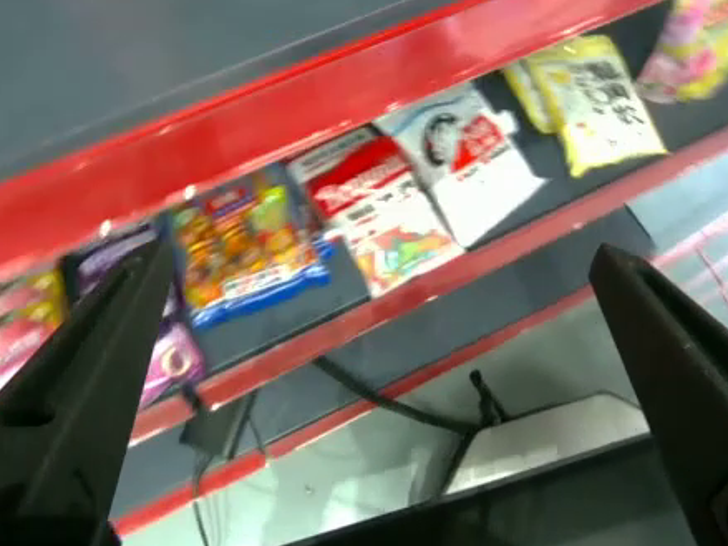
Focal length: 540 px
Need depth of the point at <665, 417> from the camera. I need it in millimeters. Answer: 99mm.
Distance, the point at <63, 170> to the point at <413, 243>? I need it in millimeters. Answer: 455mm.
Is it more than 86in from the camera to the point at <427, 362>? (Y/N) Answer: N.
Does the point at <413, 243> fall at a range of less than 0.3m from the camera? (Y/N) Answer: N.
